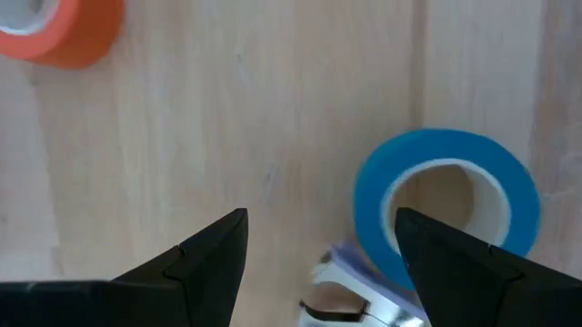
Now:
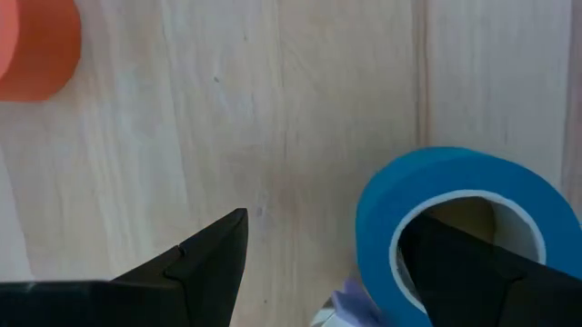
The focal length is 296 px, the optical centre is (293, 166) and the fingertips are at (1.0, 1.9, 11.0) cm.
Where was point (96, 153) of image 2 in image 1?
[126, 118]
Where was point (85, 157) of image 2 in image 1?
[115, 122]
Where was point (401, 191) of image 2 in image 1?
[393, 157]
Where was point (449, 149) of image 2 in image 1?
[436, 130]
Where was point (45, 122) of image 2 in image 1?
[82, 87]
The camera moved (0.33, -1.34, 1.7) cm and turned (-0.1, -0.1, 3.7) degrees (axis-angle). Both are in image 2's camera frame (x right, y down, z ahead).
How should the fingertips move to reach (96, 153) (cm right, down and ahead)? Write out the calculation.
Match in image 1: (126, 118)
Lens distortion: small
Without the rotation = (126, 118) rotated by (0.1, 0.1, -3.7) degrees = (124, 128)
Disparity in x = 124 − 96 = 28 px
Pixels from centre = 124 − 293 = -169 px
Depth = (focal length × move right − pixels from centre × move ahead) / disparity = (296 × 0.33 − (-169) × 1.7) / 28 = (97.68 − (-287.3)) / 28 = 384.98 / 28 = 13.7 cm
Right of the camera = (x − centre x) × depth / focal length = (96 − 293) × 13.7 / 296 = -9.1 cm
Down from the camera = (y − centre y) × depth / focal length = (153 − 166) × 13.7 / 296 = -0.6 cm
Offset = (right, down, depth) − fingertips = (-9.1, -0.6, 13.7) − (1.0, 1.9, 11.0) = (-10.1, -2.5, 2.7) cm
Between the fingers? no
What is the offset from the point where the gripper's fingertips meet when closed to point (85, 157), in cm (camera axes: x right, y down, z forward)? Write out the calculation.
Match in image 1: (115, 122)
Lens distortion: small
Without the rotation = (115, 122) rotated by (0.1, 0.1, -3.7) degrees = (113, 133)
Disparity in x = 113 − 85 = 28 px
Pixels from centre = 113 − 293 = -180 px
Depth = (focal length × move right − pixels from centre × move ahead) / disparity = (296 × 0.33 − (-180) × 1.7) / 28 = (97.68 − (-306)) / 28 = 403.68 / 28 = 14.4 cm
Right of the camera ≈ -10.3 cm
Down from the camera ≈ -0.4 cm
Offset = (right, down, depth) − fingertips = (-10.3, -0.4, 14.4) − (1.0, 1.9, 11.0) = (-11.3, -2.3, 3.4) cm
Between the fingers? no
